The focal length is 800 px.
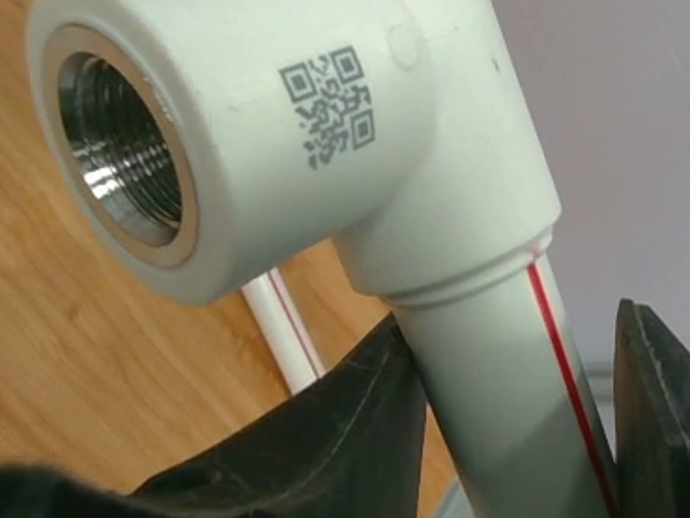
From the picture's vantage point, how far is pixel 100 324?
0.489 metres

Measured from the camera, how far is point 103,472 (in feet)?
1.592

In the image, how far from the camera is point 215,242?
0.091m

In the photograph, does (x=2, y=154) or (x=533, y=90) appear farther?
(x=533, y=90)

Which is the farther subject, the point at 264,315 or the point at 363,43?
the point at 264,315

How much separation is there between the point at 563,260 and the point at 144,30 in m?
0.605

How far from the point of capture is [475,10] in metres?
0.106

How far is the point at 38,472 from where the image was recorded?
0.132 feet

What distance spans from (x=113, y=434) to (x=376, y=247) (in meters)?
0.411

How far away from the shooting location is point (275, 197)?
89 millimetres

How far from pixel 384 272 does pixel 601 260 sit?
0.553 meters

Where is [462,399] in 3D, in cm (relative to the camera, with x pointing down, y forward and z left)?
(2.1, 12.1, -1.8)

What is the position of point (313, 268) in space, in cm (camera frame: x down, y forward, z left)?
(0.6, 58.2, 1.9)

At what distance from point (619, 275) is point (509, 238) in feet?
1.824

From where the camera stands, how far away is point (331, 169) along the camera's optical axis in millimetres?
93

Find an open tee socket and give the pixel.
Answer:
(124,150)

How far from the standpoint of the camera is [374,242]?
111 millimetres

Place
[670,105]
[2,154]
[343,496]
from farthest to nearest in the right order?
[670,105], [2,154], [343,496]
